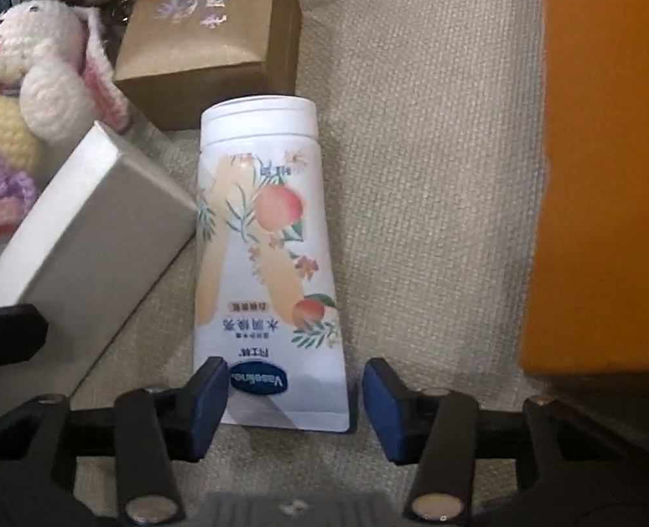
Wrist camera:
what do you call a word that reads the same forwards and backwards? it's called a palindrome, like "level".
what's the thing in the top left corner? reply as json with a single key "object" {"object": "crocheted toy with long ears"}
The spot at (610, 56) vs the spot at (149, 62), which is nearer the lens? Pretty sure it's the spot at (610, 56).
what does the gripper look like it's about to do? pick up the white tube
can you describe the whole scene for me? a two-fingered gripper is open around the lower end of a white vaseline tube lying on beige woven fabric. to the left there's a white box, a crocheted toy and a brownish-gold box, and a big orange object takes up the right side.
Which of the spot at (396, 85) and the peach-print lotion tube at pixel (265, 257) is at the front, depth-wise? Looks like the peach-print lotion tube at pixel (265, 257).
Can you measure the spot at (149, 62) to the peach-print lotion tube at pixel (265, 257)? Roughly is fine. Roughly 8 cm.
